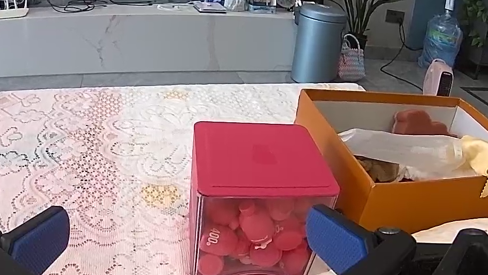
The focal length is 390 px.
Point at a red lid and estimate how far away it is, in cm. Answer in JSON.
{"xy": [238, 158], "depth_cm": 33.2}
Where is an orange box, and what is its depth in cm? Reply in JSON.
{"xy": [416, 205], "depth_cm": 31.1}
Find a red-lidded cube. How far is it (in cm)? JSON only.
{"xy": [258, 179], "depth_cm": 30.6}
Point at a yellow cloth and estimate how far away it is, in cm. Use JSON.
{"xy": [479, 154], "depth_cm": 31.8}
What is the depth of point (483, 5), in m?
2.028
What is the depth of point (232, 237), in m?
0.315
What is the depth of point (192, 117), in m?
0.646
